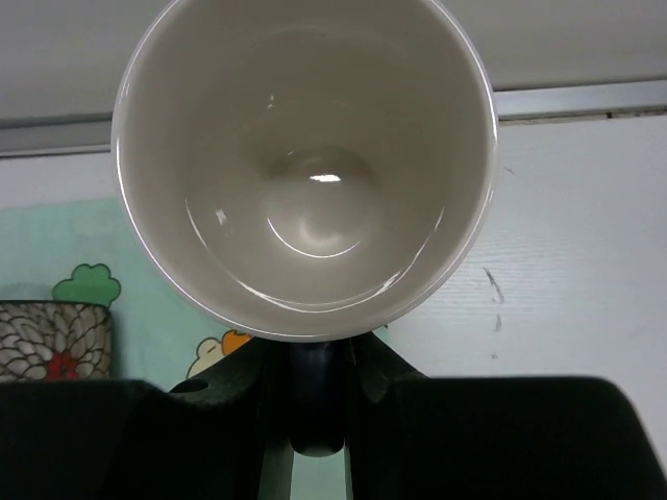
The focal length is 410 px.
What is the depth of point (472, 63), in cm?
8.4
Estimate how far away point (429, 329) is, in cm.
29.0
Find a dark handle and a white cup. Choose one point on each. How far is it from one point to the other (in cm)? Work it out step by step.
Dark handle: at (316, 398), depth ≈ 9.8 cm
White cup: at (304, 143), depth ≈ 12.7 cm
Difference in the image plane ≈ 6.9 cm
Depth difference = 12.7 - 9.8 = 2.9 cm
Straight-line distance = √(difference in the image plane² + depth difference²) = √(6.9² + 2.9²) = 7.5 cm
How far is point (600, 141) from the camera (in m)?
0.305
